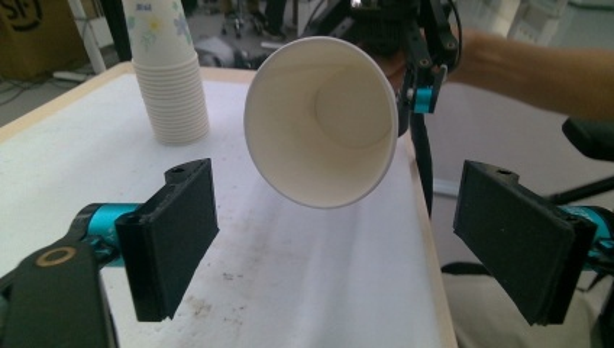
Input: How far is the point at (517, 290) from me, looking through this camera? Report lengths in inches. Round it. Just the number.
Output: 3
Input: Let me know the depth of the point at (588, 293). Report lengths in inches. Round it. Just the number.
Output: 15
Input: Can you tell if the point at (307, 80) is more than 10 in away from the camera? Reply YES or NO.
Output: NO.
